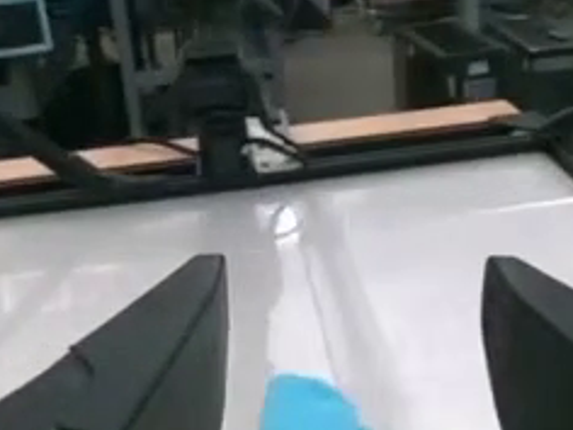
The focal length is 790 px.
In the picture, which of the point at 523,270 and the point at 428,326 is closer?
the point at 523,270

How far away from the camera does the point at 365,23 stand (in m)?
4.121

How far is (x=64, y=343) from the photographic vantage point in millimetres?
635

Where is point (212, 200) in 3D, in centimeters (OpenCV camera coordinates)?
(-7.9, -1.7, 83.9)

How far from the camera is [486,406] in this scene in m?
0.535

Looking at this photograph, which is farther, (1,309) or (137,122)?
(137,122)

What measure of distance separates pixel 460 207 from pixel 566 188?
11.6 cm

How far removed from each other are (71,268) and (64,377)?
692 millimetres

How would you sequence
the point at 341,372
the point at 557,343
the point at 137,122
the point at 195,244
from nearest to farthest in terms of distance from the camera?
1. the point at 557,343
2. the point at 341,372
3. the point at 195,244
4. the point at 137,122

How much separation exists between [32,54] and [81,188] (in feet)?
6.122

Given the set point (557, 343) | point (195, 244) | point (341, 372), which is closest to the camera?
point (557, 343)

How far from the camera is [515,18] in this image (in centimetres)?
266.0

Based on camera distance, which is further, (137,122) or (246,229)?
(137,122)

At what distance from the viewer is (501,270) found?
10.1 cm

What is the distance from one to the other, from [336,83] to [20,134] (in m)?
2.665

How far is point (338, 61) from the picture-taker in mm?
3695

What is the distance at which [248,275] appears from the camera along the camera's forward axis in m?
0.702

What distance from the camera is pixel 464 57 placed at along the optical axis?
92.09 inches

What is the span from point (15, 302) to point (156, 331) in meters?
0.657

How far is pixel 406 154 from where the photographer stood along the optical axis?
0.872 m

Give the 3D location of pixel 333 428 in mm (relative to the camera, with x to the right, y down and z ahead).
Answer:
(28, 126, 479)

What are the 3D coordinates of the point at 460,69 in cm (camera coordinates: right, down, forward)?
(52.3, -44.1, 234.7)

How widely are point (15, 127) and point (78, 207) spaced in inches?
4.23
